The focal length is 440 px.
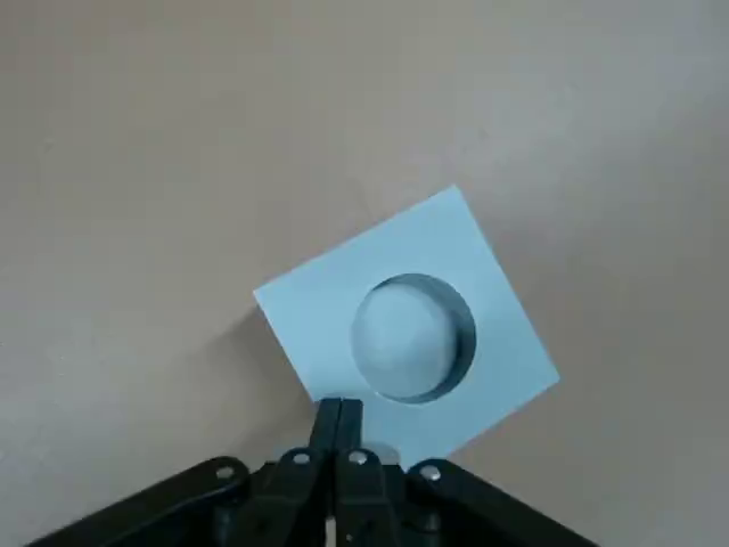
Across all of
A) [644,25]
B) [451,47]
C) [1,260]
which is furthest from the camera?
[644,25]

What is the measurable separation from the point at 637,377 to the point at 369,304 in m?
0.196

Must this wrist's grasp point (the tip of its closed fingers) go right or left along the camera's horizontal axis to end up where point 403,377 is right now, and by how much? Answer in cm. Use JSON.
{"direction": "right", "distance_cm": 2.3}

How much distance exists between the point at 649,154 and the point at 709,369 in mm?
143

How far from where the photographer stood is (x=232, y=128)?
0.243 meters

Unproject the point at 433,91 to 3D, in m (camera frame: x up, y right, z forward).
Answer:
(0.112, 0.040, 0.262)

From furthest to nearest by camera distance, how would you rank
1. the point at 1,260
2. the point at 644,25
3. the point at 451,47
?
1. the point at 644,25
2. the point at 451,47
3. the point at 1,260

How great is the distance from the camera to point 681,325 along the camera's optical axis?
278 millimetres

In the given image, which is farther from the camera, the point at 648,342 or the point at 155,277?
the point at 648,342

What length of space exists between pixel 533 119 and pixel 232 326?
0.712ft

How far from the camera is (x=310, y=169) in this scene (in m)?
0.248

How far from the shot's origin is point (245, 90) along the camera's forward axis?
24.5cm

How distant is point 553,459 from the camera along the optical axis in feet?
0.848

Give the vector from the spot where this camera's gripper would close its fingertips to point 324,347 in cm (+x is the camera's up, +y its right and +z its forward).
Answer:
(2.6, -0.7, 0.6)

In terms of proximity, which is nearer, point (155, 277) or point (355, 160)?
point (155, 277)

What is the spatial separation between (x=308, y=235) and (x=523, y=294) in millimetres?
131

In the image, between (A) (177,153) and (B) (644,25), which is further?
(B) (644,25)

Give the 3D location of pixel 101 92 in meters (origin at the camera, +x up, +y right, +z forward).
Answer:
(0.099, -0.141, 0.233)

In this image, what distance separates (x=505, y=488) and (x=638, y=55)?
0.938 ft

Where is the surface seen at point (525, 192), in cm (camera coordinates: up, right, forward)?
(5.3, 9.7, 26.7)

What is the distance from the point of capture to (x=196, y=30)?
243 millimetres

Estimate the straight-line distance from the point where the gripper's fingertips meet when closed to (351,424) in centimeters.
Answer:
2.7

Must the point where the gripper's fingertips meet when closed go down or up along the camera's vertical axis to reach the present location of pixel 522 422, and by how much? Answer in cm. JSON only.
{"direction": "down", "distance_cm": 3.3}

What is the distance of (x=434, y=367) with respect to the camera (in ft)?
0.599

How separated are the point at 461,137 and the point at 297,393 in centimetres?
17.6

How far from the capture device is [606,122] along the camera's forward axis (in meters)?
0.279

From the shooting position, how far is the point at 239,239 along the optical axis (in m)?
0.239
